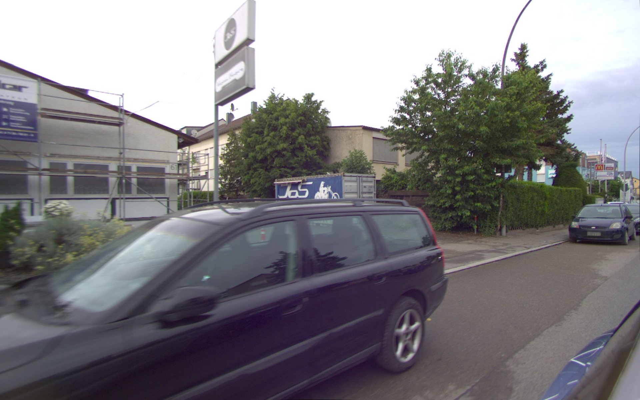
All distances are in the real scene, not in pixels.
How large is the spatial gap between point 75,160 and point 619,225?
66.3 ft

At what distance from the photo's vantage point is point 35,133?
36.9ft

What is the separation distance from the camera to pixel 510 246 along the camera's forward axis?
10.3m

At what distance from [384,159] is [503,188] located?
37.9ft

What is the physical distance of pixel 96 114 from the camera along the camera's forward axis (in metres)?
12.3

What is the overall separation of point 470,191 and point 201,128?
4416cm

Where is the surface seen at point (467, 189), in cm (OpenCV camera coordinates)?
(598, -24, 1304)

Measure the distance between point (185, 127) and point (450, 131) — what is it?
45229 millimetres

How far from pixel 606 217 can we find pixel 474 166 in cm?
512

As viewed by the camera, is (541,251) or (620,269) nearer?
(620,269)

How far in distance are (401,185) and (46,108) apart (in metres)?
14.8

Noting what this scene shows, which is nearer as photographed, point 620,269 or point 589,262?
point 620,269

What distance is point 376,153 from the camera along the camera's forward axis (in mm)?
23023

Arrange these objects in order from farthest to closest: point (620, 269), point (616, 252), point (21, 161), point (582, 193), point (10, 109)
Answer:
point (582, 193), point (21, 161), point (10, 109), point (616, 252), point (620, 269)

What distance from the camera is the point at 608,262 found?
8.04 meters

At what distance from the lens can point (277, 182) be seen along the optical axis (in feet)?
66.0

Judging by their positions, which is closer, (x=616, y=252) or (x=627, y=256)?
(x=627, y=256)

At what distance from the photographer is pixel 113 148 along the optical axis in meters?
13.7

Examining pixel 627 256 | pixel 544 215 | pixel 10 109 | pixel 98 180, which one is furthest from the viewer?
pixel 544 215

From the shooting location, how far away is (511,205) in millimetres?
13729

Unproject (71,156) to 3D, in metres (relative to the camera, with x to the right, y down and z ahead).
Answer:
(-8.83, -1.40, 11.96)

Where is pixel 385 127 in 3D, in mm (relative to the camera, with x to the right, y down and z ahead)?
(2855, -2707, 13621)

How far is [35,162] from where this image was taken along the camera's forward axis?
39.7 feet
